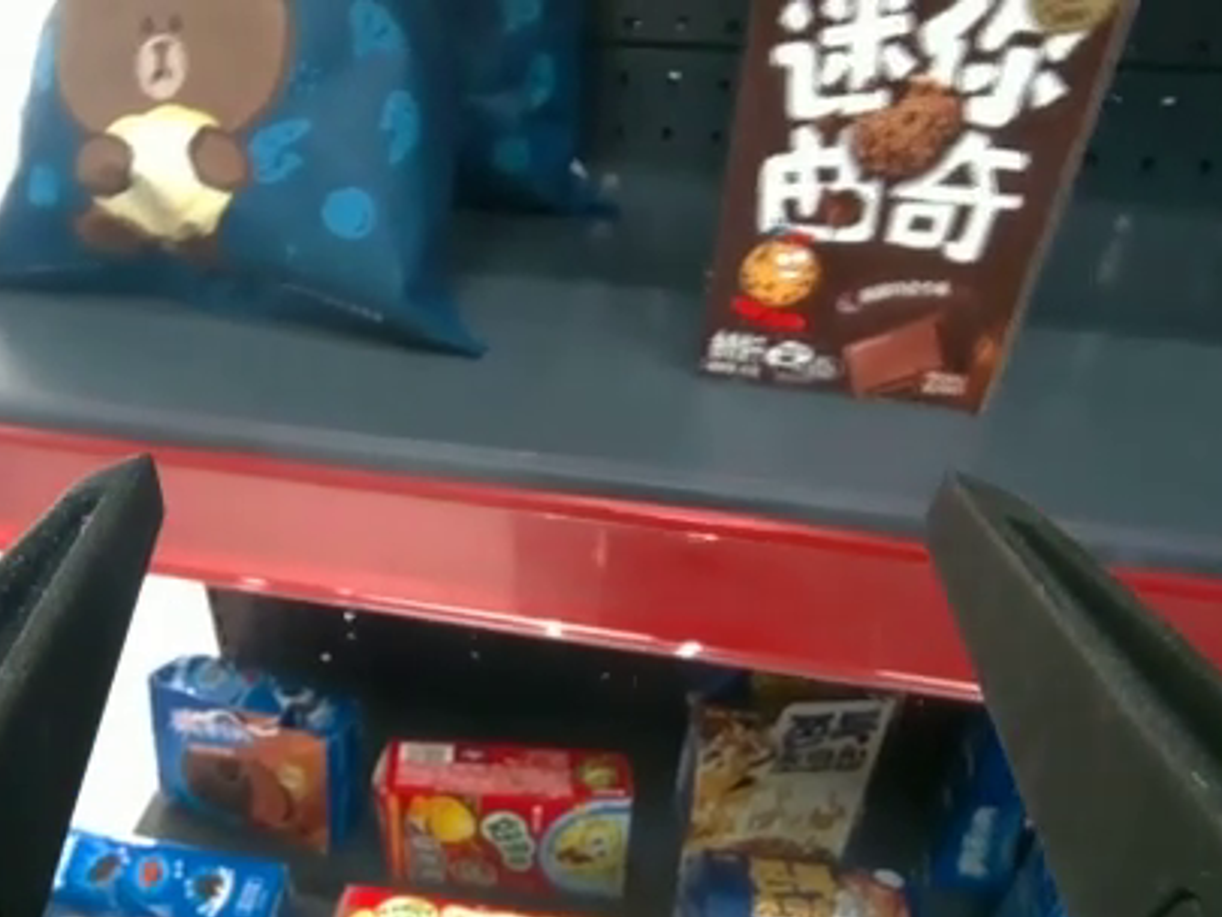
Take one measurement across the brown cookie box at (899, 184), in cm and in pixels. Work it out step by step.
Actual size ≈ 9.1 cm
Opposite edges: (731, 159), (1059, 208)
Size in the image = √((1059 − 731)² + (208 − 159)²) = 332 px
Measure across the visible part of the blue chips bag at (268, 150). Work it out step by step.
Actual size ≈ 14.8 cm
Opposite edges: (27, 116), (454, 177)
Size in the image = √((454 − 27)² + (177 − 116)²) = 431 px
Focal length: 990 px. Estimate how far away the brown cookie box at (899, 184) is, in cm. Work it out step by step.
Depth = focal length × actual size / size in the image = 990 × 9.1 / 332 = 27.1 cm
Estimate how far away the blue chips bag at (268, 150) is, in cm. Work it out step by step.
Depth = focal length × actual size / size in the image = 990 × 14.8 / 431 = 34.0 cm
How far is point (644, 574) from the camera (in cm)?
28.2
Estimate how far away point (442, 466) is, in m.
0.293
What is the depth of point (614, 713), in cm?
71.2
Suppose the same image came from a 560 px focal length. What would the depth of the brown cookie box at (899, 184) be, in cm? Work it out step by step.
Depth = focal length × actual size / size in the image = 560 × 9.1 / 332 = 15.3 cm
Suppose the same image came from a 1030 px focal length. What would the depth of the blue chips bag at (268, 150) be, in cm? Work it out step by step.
Depth = focal length × actual size / size in the image = 1030 × 14.8 / 431 = 35.4 cm
